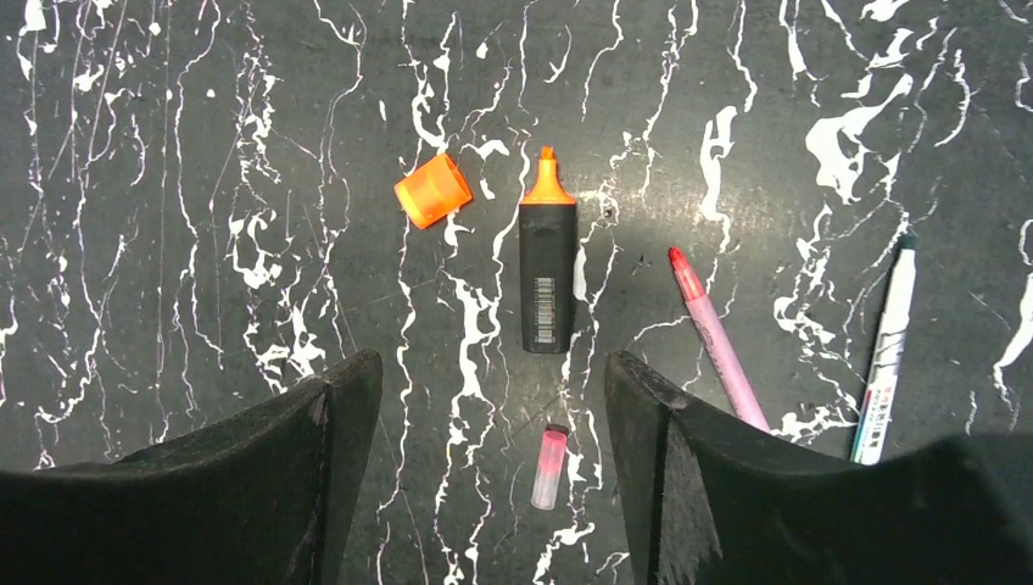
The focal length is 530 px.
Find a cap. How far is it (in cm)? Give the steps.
Position in the image: (431, 191)
Opposite edges: (403, 209), (459, 174)
Apparent span = √((459 - 403)² + (209 - 174)²) = 66 px
Actual span ≈ 3.3 cm
Depth = focal length · actual span / apparent span = 530 · 3.3 / 66 = 26.5 cm
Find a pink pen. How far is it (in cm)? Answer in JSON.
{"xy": [693, 293], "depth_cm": 24.9}
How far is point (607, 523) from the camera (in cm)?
27.9
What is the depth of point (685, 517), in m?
0.08
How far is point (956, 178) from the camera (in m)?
0.23
